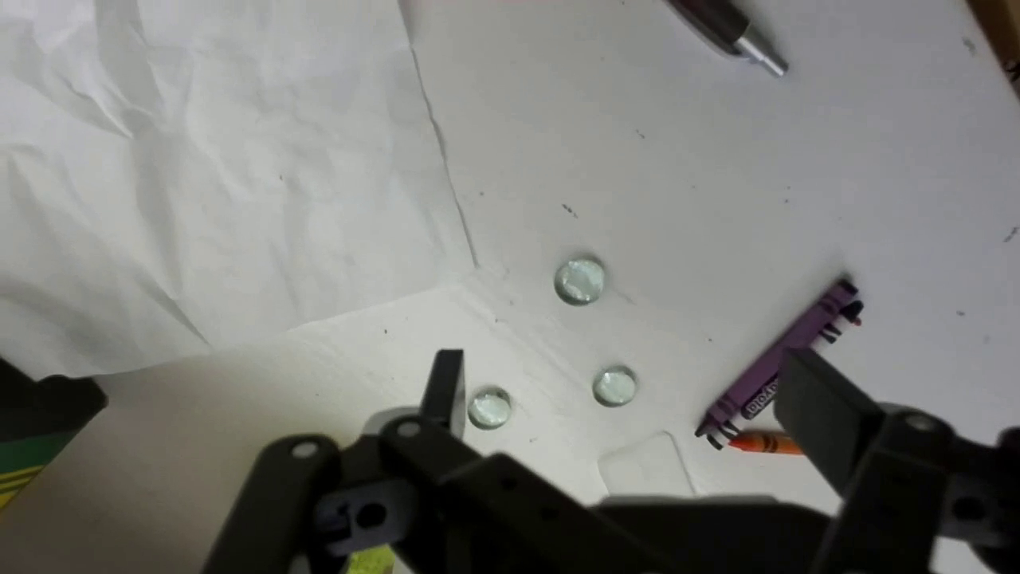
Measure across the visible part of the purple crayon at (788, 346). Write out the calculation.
Physical span ≈ 9.1 cm
Endpoints: (698, 436), (851, 284)
Span in the image = √((851 - 698)² + (436 - 284)²) = 216 px
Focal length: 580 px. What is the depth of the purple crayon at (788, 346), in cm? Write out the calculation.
Distance from the camera = focal length · physical span / span in the image = 580 · 9.1 / 216 = 24.4 cm
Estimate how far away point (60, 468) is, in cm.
24.4
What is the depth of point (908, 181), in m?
0.235
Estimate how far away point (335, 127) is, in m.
0.205
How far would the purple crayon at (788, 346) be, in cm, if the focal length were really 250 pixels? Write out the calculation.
Distance from the camera = focal length · physical span / span in the image = 250 · 9.1 / 216 = 10.5 cm
